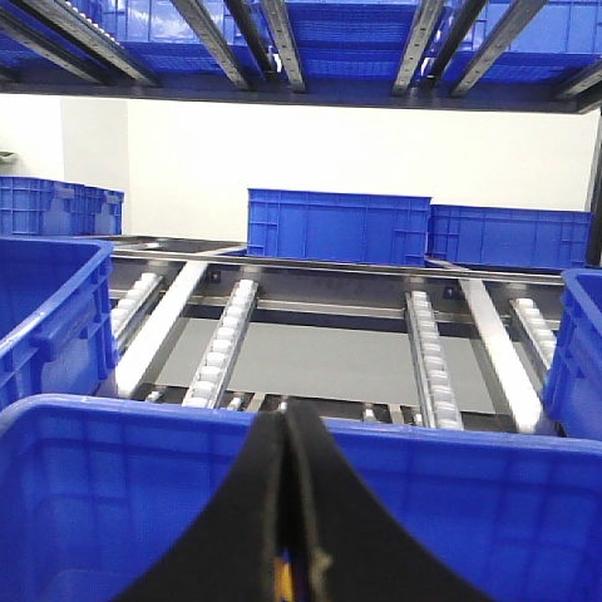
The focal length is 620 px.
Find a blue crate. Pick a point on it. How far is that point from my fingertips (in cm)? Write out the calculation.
Where the fingertips would meet: pixel (290, 456), depth ≈ 11.7 cm
Blue crate: pixel (363, 228), depth ≈ 149.1 cm
Forward = object depth − fingertip depth = 149.1 − 11.7 = 137.4 cm
Right of the fingertips ≈ 21.1 cm
Down from the fingertips ≈ -17.1 cm
Distance = √(forward² + right² + down²) = √(137.4² + 21.1² + (-17.1)²) = 140.1 cm
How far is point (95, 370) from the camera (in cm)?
73.7
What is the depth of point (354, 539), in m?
0.072
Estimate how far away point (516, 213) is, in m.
1.813
